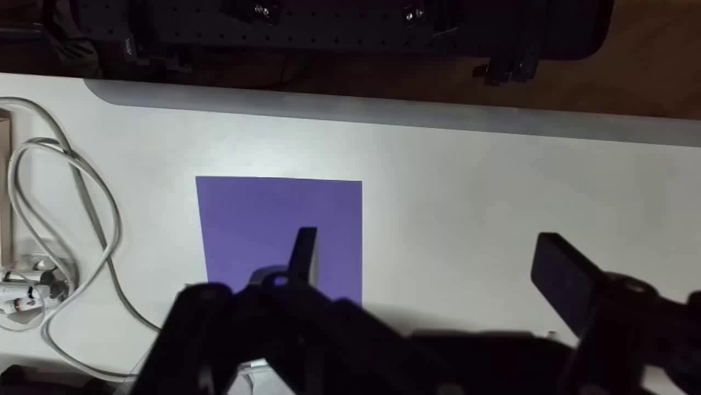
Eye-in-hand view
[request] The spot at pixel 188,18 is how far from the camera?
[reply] 0.563 metres.
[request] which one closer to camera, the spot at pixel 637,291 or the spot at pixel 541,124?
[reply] The spot at pixel 637,291.
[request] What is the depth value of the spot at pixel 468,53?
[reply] 0.542 metres.
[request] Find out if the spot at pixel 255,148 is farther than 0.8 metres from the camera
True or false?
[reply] False.
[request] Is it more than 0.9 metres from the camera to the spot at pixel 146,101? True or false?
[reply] False.
